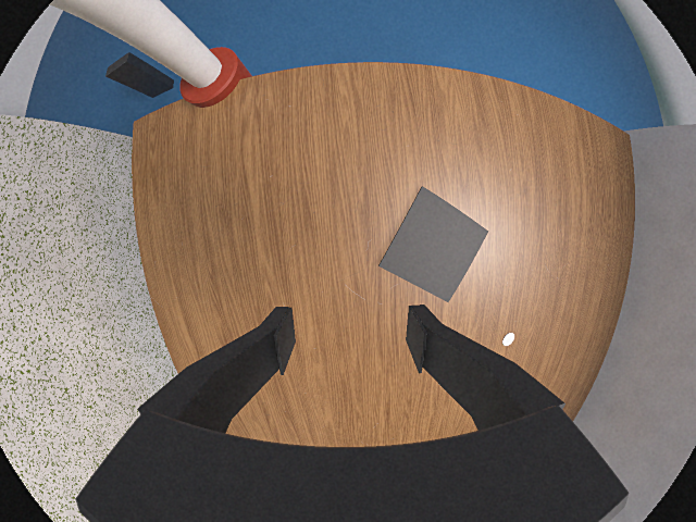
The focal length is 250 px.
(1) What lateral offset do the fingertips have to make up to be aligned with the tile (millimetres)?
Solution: 103 millimetres to the right
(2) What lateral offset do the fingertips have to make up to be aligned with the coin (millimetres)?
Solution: 257 millimetres to the right
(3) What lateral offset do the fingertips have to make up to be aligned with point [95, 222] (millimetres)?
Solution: 407 millimetres to the left
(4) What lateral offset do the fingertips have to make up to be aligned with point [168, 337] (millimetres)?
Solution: 300 millimetres to the left
